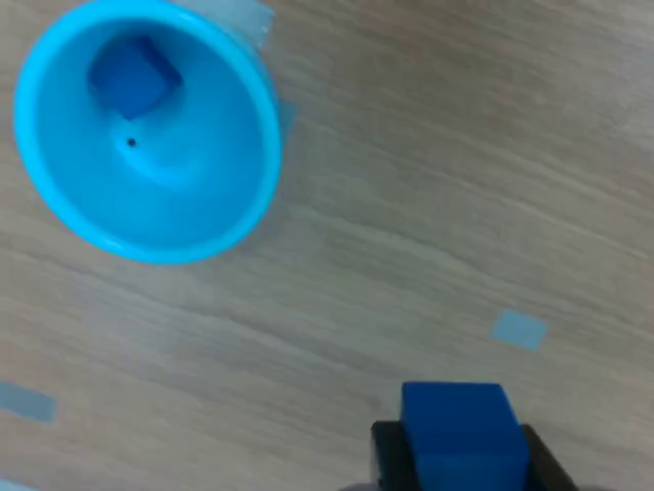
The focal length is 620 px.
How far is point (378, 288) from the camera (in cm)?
33.9
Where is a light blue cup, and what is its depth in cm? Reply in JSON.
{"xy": [174, 198], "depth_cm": 30.2}
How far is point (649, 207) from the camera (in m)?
0.32
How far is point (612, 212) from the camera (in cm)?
31.7
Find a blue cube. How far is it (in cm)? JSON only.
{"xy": [133, 77], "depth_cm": 26.7}
